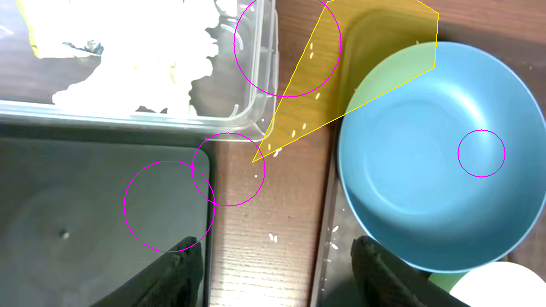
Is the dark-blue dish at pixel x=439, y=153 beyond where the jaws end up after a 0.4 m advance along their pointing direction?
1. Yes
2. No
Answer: 2
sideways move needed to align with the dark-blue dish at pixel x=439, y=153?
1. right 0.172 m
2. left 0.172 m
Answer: 1
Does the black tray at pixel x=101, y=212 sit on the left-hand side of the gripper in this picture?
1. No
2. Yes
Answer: 2
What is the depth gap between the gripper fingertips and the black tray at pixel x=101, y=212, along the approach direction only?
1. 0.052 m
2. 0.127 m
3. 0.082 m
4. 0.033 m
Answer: 2
